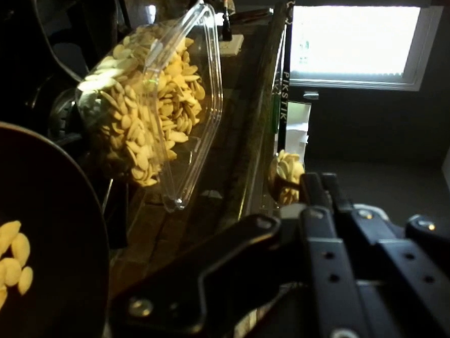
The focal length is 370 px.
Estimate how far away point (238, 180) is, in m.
0.517
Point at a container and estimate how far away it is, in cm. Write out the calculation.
Location: (148, 101)
Edge pixels: (119, 177), (184, 15)
Apparent span = sqrt((184 - 119)^2 + (177 - 15)^2) = 175 px
Actual span: about 15.6 cm
Depth = focal length * actual span / apparent span = 370 * 15.6 / 175 = 33.0 cm
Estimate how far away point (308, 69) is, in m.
3.121
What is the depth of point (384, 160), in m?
3.539
